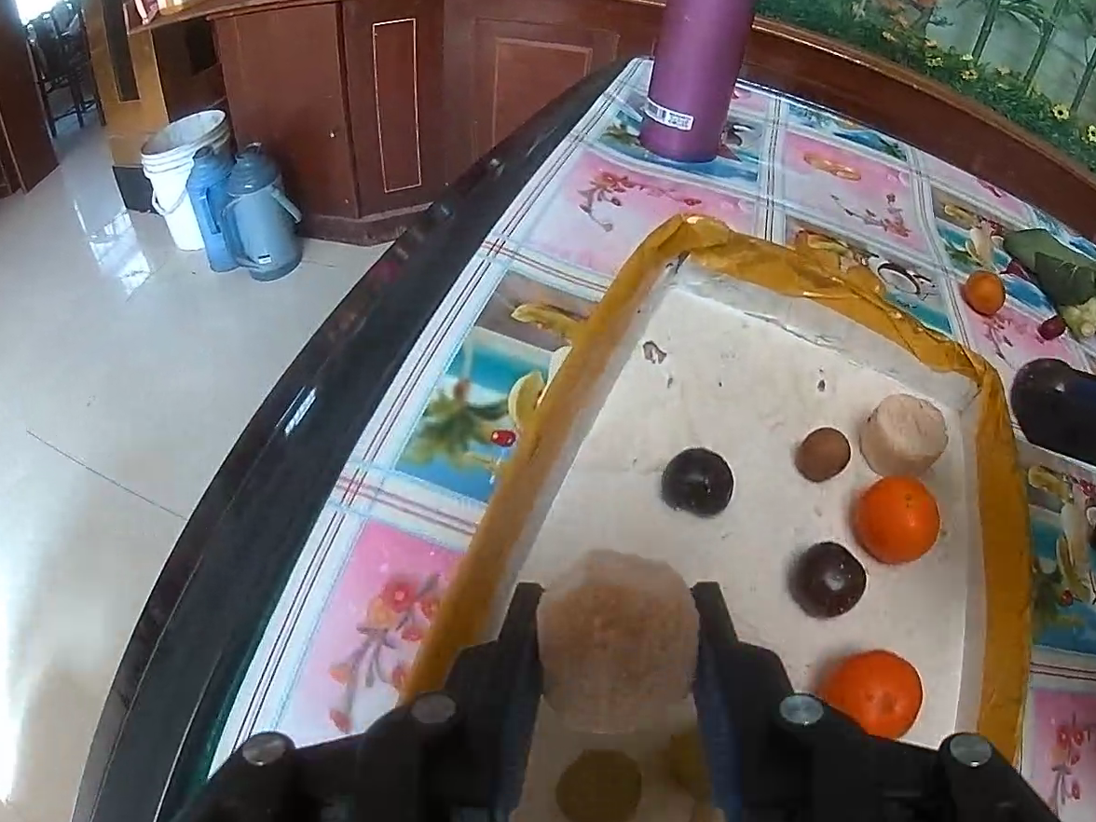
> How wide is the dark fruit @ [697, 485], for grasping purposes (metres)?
0.026 metres.
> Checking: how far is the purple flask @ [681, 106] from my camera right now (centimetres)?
35.2 centimetres.
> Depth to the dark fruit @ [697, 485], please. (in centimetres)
20.2 centimetres.
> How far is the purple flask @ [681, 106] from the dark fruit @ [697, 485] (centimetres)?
29.8 centimetres.
